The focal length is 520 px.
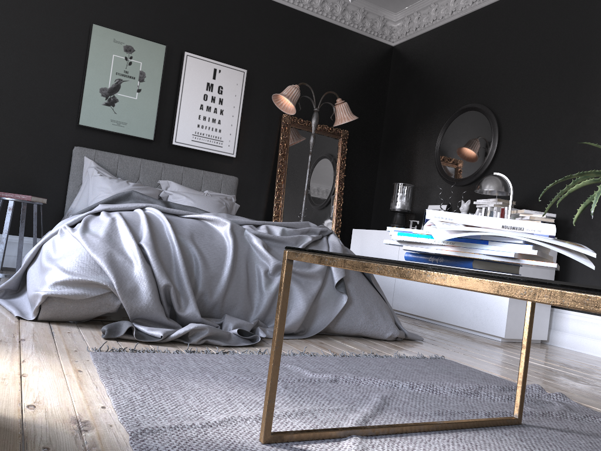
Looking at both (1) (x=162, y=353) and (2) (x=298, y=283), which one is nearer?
(1) (x=162, y=353)

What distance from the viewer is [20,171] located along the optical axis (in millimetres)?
5141

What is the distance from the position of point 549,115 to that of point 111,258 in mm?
4193

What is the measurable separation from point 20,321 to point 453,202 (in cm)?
458

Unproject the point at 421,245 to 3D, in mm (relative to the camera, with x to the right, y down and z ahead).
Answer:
(280, 23, 1208)

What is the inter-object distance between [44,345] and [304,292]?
5.23 feet

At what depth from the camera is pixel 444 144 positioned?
20.0 ft

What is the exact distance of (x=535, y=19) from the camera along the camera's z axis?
523 cm

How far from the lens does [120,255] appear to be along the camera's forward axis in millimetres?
2883

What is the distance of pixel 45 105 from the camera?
5.22 metres

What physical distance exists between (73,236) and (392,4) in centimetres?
557

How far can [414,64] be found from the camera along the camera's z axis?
6808 mm

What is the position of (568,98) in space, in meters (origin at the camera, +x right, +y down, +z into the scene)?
(2.47, -1.26, 4.80)

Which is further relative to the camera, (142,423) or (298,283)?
(298,283)

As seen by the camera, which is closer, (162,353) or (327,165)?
(162,353)

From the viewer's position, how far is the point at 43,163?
5233mm

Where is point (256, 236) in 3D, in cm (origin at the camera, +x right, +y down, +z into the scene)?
(-29, 1, 341)

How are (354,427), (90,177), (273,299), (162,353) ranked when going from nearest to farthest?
1. (354,427)
2. (162,353)
3. (273,299)
4. (90,177)

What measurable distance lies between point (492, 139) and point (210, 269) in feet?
12.0

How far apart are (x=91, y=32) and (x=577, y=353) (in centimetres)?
549

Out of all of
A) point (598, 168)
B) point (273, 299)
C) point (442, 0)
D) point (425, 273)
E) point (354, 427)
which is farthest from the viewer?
point (442, 0)

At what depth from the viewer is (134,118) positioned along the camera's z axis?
5590 millimetres

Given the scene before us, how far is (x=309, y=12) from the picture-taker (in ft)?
21.6
